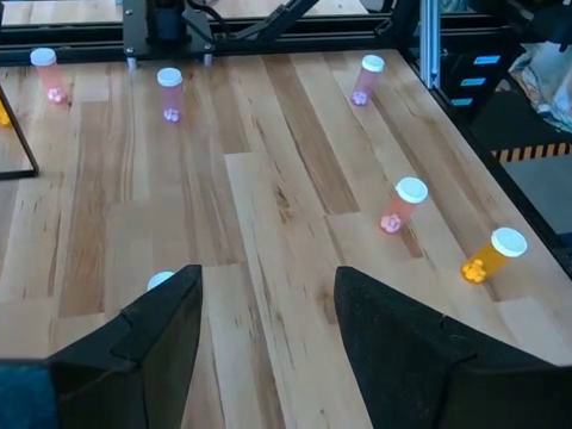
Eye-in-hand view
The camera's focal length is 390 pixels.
### Tell me how the hand must move, in its own frame, to be at the white-capped pink medicine bottle located at (372, 69). Measure in metres. Number only. Count left and down and forward as positive.
-0.152, -0.066, 0.417

### Which way should the end effector shift to line up with the pale round cap located at (507, 238), left or right?
right

### How far is the pale round cap located at (507, 238) beyond where the jaws currently end, along the gripper axis? Measure in metres. Number only.
0.209

